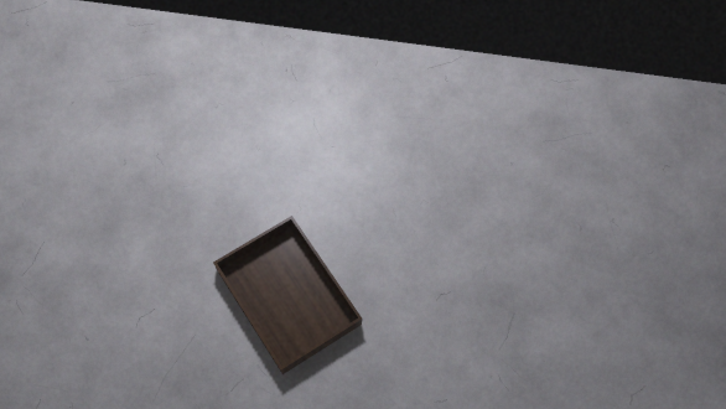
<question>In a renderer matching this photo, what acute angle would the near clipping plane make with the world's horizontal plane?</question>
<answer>24°.</answer>
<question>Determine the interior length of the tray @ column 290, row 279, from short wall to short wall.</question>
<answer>3.8 in.</answer>
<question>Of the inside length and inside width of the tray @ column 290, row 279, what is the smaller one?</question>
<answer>2.7 in.</answer>
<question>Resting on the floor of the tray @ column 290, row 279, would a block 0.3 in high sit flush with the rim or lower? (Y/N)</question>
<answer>Y.</answer>
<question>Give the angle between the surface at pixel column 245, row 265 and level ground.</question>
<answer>0°.</answer>
